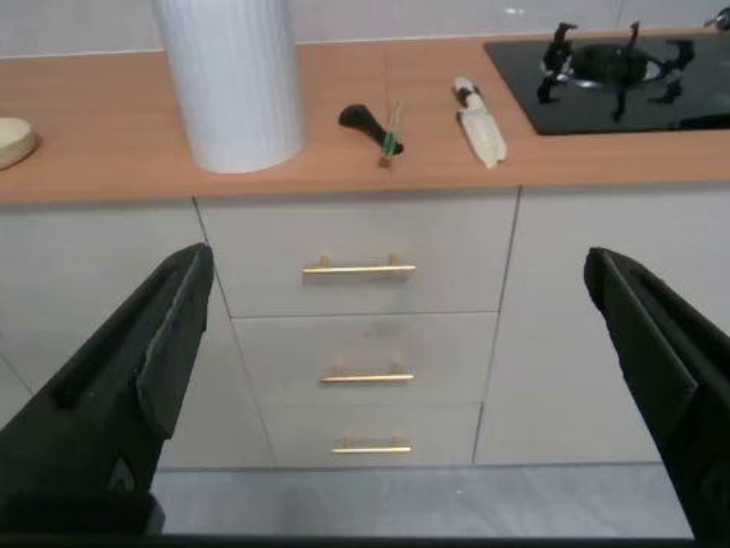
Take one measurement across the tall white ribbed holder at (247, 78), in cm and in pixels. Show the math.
Physical size ≈ 12.8 cm
Endpoints: (177, 89), (296, 72)
Size in the image = √((296 - 177)² + (89 - 72)²) = 120 px
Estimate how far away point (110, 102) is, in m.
0.783
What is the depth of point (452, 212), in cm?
59.7
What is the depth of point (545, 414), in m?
0.877
